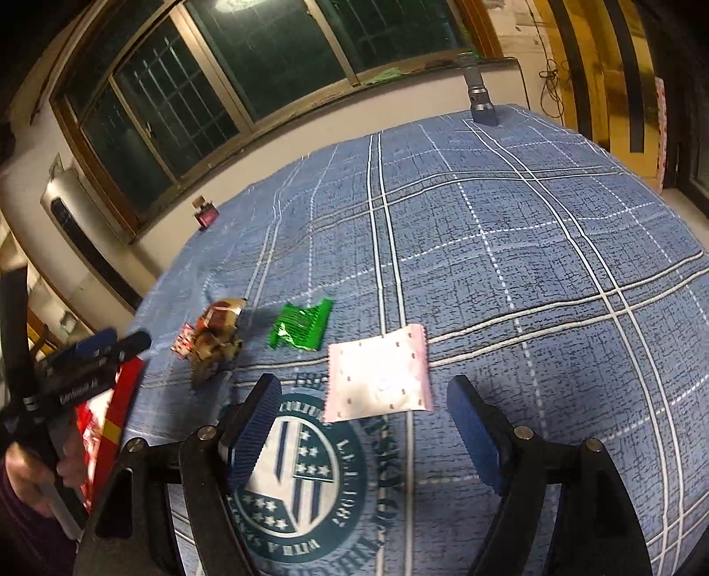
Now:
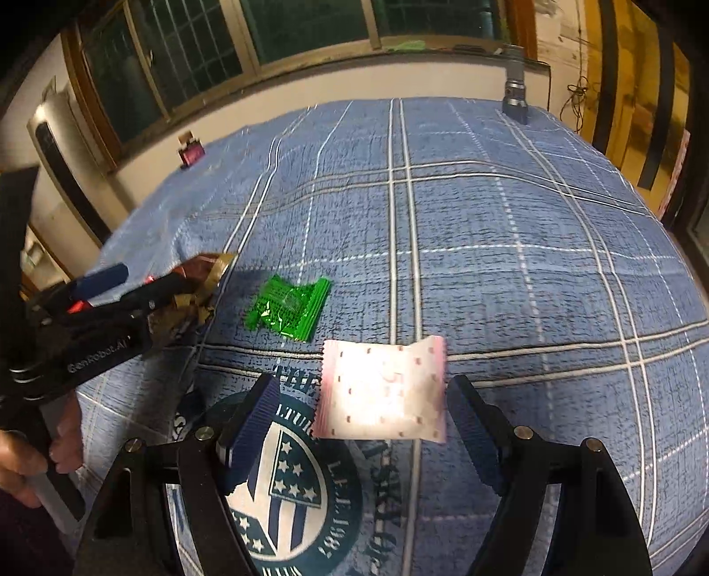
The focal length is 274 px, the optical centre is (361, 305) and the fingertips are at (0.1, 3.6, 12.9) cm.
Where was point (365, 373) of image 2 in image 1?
[359, 362]
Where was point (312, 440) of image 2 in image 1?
[324, 425]
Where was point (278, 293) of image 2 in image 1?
[291, 316]
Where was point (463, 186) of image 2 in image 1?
[430, 198]
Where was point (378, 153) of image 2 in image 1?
[360, 188]
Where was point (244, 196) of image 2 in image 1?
[258, 246]
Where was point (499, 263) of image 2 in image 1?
[466, 253]
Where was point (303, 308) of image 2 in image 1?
[311, 324]
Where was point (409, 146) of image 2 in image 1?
[384, 176]
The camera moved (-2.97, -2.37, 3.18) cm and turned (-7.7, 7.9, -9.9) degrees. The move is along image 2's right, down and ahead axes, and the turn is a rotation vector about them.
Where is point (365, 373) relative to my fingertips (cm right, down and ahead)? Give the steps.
Same point in image 1: (359, 362)
Lens distortion: small
Corrected for the turn = (359, 362) rotated by (7.7, -7.9, 9.9) degrees = (315, 321)
Disparity in y = 321 − 373 = -52 px
Pixels from centre = 321 − 305 = 16 px
Depth = (focal length × move down − pixels from centre × move ahead) ÷ disparity = (274 × (-2.37) − 16 × 3.18) ÷ (-52) = (-649.38 − 50.88) ÷ (-52) = -700.26 ÷ (-52) = 13.5 cm
Right of the camera = (x − centre x) × depth ÷ focal length = (365 − 361) × 13.5 ÷ 274 = 0.2 cm
Down from the camera = (y − centre y) × depth ÷ focal length = (373 − 305) × 13.5 ÷ 274 = 3.4 cm
From the fingertips = (right, down, depth) − fingertips = (0.2, 3.4, 13.5) − (0.1, 3.6, 12.9) = (0.1, -0.2, 0.6) cm
Between the fingers? maybe
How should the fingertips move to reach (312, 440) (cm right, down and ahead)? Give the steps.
Same point in image 1: (324, 425)
Lens distortion: large, but it has little effect on this depth
Corrected for the turn = (324, 425) rotated by (7.7, -7.9, 9.9) degrees = (270, 375)
Disparity in y = 375 − 440 = -65 px
Pixels from centre = 375 − 305 = 70 px
Depth = (focal length × move down − pixels from centre × move ahead) ÷ disparity = (274 × (-2.37) − 70 × 3.18) ÷ (-65) = (-649.38 − 222.6) ÷ (-65) = -871.98 ÷ (-65) = 13.4 cm
Right of the camera ≈ -2.7 cm
Down from the camera ≈ 7.3 cm
From the fingertips = (right, down, depth) − fingertips = (-2.7, 7.3, 13.4) − (0.1, 3.6, 12.9) = (-2.8, 3.7, 0.5) cm
Between the fingers? no
